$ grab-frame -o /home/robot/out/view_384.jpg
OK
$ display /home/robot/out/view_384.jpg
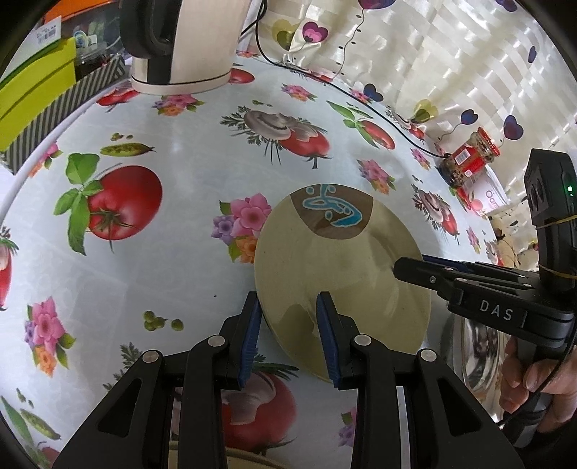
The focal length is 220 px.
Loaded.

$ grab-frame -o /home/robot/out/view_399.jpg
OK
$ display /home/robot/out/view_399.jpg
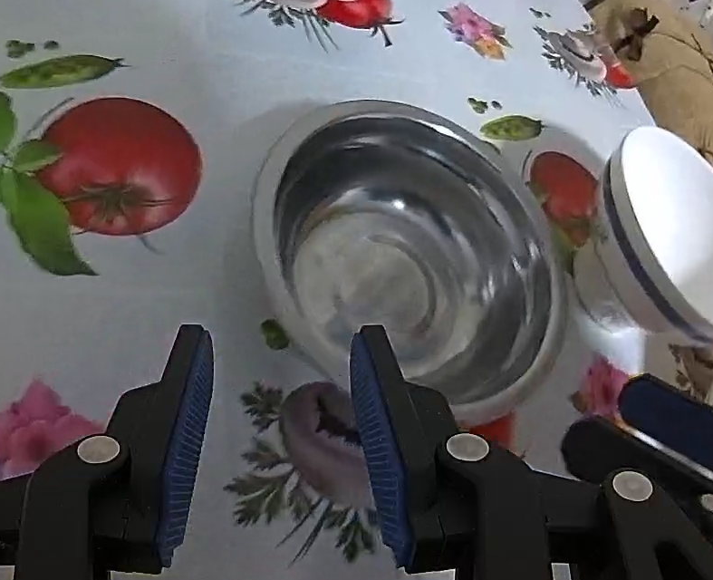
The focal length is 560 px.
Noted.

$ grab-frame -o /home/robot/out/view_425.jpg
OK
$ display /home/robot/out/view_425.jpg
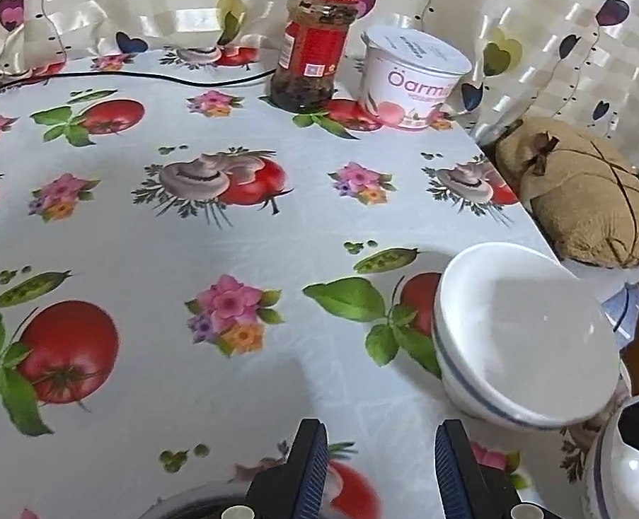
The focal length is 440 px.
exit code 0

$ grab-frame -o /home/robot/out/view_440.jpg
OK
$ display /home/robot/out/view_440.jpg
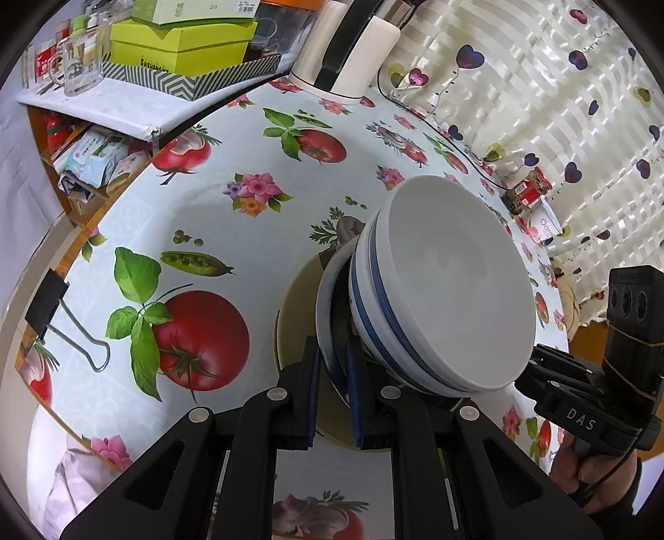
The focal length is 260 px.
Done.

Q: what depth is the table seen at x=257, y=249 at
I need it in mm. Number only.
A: 189
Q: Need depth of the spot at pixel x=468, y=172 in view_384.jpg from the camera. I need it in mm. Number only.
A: 293
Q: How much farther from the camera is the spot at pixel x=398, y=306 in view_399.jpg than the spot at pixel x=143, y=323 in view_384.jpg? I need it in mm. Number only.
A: 121
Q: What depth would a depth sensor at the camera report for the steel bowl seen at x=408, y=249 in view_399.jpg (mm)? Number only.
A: 236
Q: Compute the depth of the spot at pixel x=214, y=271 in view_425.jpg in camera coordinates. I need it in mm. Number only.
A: 270
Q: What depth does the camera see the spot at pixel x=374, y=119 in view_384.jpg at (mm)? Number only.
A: 325
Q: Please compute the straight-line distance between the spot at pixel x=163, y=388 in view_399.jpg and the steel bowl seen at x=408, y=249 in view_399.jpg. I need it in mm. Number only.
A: 156
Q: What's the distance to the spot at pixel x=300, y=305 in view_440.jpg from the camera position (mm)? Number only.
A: 146
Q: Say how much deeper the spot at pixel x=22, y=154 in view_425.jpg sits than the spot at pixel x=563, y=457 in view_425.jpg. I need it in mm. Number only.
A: 96
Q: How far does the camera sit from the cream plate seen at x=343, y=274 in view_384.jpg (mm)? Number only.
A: 154
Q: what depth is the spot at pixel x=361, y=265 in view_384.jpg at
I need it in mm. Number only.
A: 162
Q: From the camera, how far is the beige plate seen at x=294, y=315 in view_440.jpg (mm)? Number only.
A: 143
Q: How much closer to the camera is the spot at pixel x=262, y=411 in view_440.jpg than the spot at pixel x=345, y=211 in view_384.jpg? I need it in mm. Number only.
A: 101
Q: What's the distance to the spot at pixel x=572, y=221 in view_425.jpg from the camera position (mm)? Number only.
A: 523
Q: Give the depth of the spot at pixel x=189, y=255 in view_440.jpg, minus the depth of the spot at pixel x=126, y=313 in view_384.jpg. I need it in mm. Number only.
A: 62
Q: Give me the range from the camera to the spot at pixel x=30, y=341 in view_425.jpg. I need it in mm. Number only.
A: 213
